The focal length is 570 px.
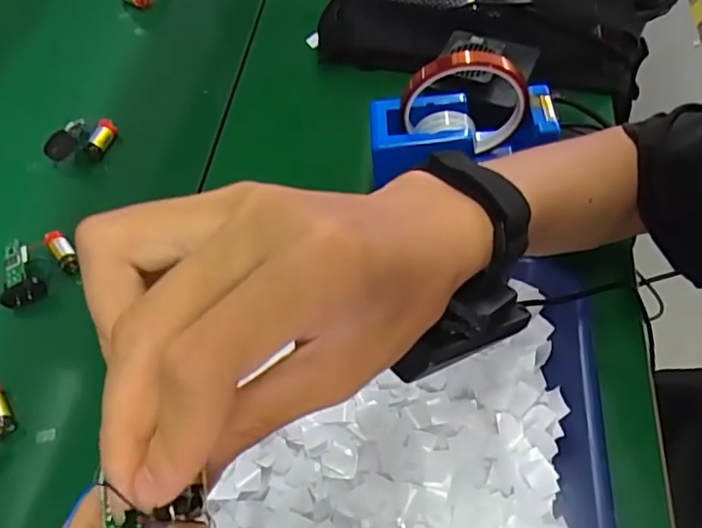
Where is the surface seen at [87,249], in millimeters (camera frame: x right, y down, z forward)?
(-71, -4, 154)

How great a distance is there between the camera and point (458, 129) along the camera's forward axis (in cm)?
39.4

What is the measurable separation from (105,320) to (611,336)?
0.342m

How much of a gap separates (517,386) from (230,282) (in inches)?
10.01

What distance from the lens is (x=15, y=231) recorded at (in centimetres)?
49.4

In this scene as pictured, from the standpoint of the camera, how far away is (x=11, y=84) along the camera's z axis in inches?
24.25

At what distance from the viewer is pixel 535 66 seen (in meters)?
0.489

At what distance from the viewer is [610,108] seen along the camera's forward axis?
50.9cm

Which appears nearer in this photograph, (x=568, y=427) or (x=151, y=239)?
(x=151, y=239)

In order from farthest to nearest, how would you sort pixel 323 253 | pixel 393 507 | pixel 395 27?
pixel 395 27, pixel 393 507, pixel 323 253

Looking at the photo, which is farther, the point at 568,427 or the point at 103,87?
the point at 103,87

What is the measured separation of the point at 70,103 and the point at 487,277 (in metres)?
0.549

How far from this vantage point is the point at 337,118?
58.7cm

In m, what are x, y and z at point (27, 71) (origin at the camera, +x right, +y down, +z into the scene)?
(-0.352, -0.209, 0.623)

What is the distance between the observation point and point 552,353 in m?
0.361

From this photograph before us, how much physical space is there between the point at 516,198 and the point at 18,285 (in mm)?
375

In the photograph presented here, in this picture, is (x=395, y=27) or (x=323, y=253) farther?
(x=395, y=27)

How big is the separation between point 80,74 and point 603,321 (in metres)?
0.580

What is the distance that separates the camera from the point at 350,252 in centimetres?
15.2

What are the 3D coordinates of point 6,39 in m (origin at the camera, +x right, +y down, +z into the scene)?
(-0.388, -0.254, 0.646)

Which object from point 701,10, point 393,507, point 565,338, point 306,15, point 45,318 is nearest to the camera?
point 393,507

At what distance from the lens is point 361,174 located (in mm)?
610

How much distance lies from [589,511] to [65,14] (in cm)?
70.8
